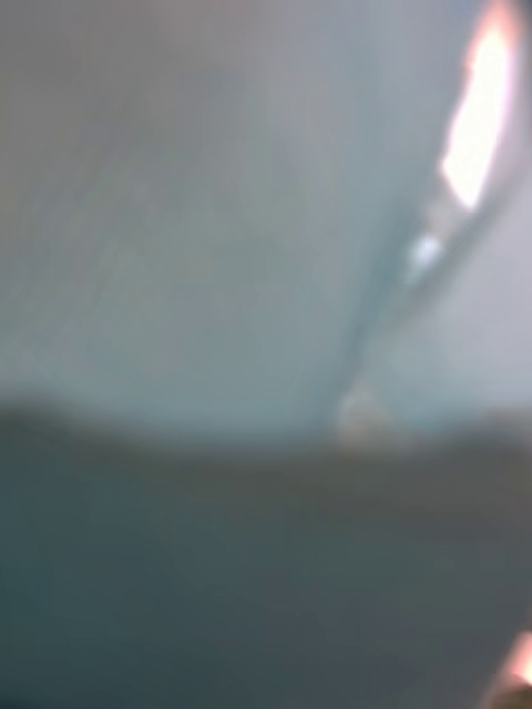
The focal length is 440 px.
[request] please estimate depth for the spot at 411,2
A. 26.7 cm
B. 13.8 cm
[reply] A. 26.7 cm
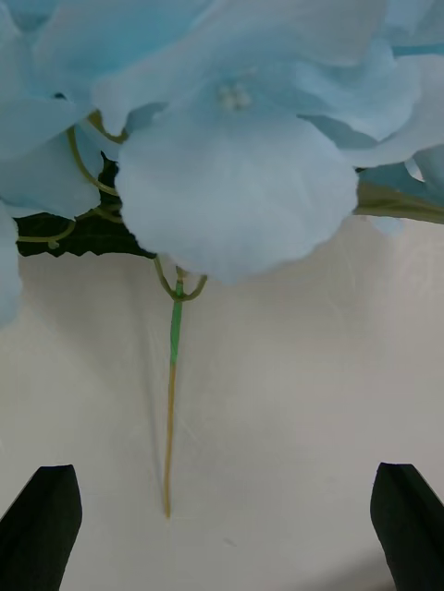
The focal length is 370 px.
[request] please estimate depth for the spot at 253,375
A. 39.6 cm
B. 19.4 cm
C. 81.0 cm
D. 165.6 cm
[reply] B. 19.4 cm
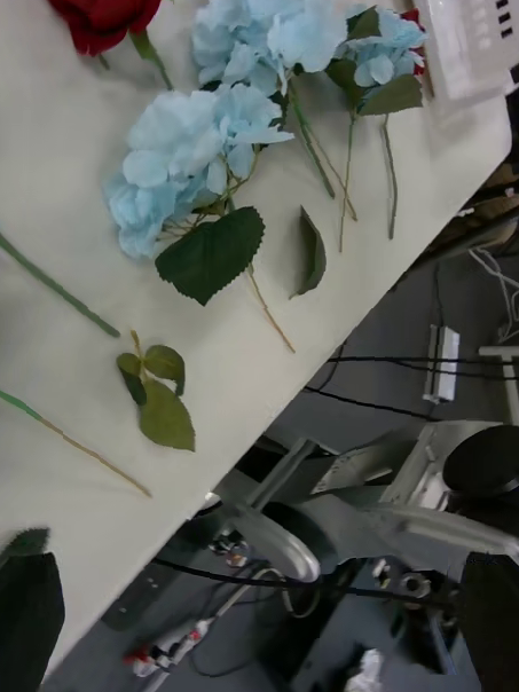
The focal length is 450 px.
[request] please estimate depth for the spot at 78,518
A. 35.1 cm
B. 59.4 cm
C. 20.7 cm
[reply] A. 35.1 cm
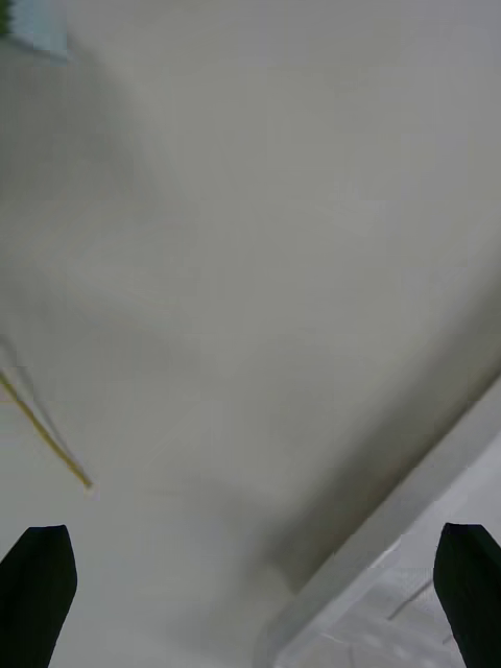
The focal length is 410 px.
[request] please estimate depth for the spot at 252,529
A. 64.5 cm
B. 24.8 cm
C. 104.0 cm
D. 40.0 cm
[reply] B. 24.8 cm
